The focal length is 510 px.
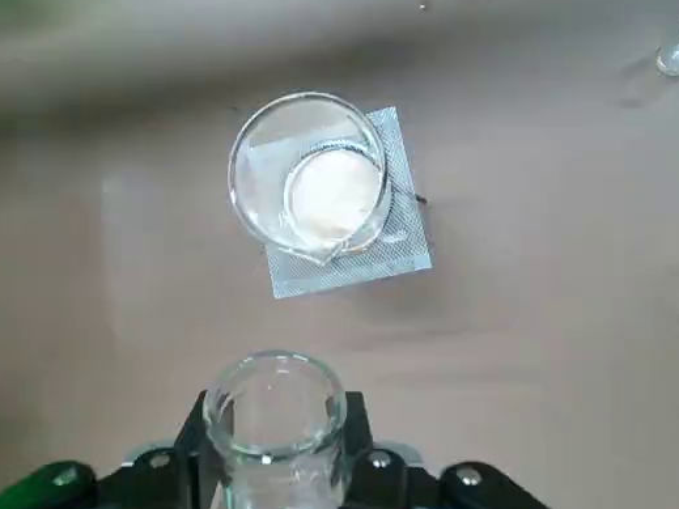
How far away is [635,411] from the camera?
1.602 ft

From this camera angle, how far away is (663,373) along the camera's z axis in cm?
48.4

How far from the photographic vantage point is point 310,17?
20.87 inches

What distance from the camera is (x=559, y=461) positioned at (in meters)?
0.499

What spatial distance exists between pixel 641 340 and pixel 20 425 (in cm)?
68.5

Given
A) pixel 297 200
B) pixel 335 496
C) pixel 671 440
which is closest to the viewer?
pixel 335 496

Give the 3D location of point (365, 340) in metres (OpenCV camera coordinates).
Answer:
(0.026, 0.088, 0.527)

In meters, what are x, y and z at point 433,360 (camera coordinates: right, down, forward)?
(0.093, 0.106, 0.517)

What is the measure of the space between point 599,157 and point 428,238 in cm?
17.7

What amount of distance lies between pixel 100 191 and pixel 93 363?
0.656ft

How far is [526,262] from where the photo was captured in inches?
19.73

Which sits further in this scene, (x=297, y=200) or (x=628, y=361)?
(x=628, y=361)

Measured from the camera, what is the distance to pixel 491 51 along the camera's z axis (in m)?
0.503

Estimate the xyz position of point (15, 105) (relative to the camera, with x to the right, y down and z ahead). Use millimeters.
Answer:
(-398, -183, 590)

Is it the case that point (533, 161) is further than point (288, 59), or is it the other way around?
point (288, 59)

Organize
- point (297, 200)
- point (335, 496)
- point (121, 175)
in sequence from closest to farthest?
point (335, 496), point (297, 200), point (121, 175)

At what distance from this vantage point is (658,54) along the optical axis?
1.573 feet

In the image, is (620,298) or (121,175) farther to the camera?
(121,175)

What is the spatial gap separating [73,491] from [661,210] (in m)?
0.527

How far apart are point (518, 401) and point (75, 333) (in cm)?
49.2

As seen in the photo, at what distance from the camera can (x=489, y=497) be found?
97 mm

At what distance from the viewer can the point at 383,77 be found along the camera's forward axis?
1.704ft

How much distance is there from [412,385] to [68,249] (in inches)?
16.58
